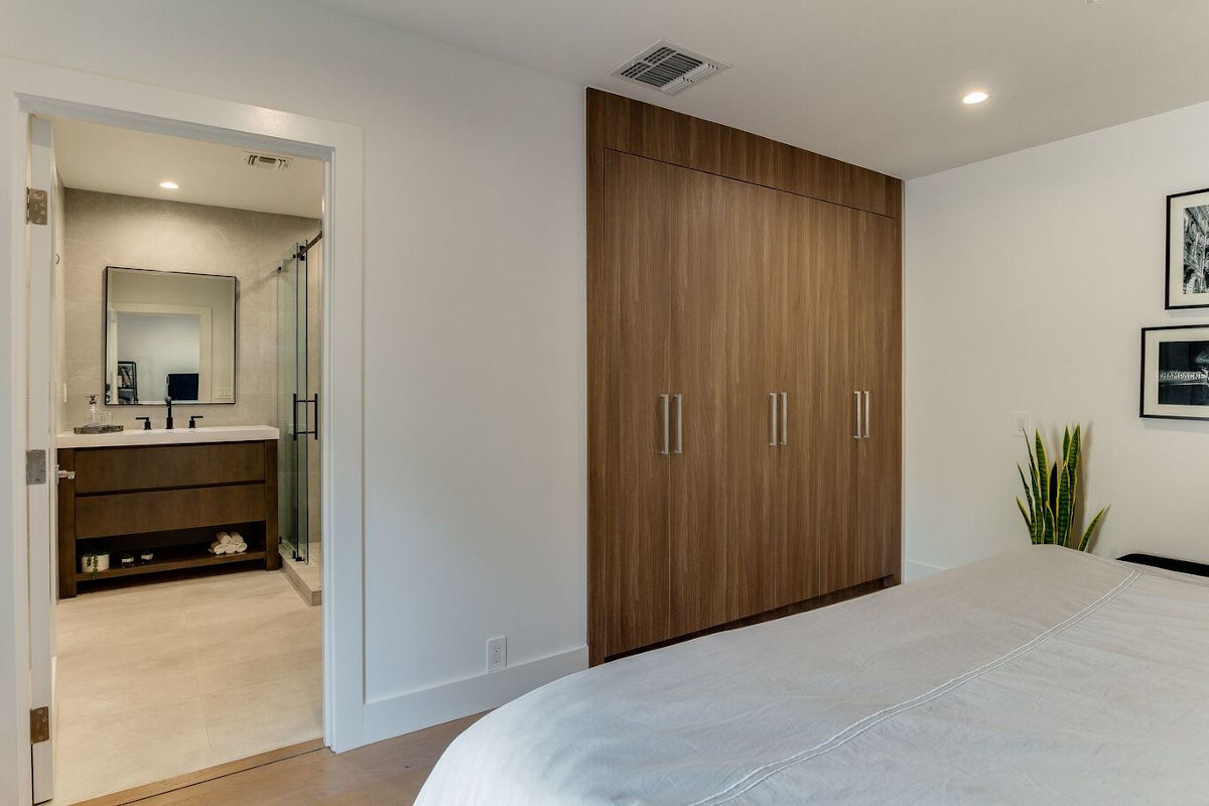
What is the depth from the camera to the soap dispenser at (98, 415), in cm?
439.5
